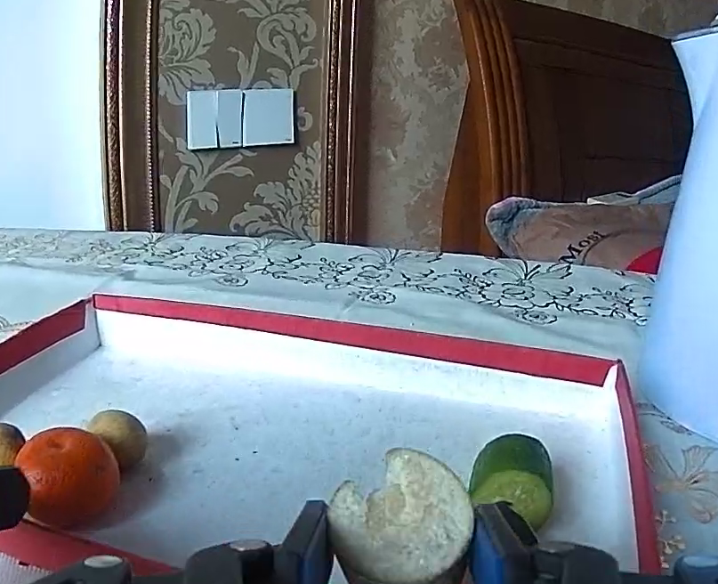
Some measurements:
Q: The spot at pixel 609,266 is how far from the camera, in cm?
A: roughly 97.2 cm
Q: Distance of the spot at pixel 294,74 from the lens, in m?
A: roughly 1.030 m
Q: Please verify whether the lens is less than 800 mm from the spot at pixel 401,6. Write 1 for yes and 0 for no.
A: 0
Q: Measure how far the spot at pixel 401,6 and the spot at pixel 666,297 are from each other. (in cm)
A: roughly 96.0 cm
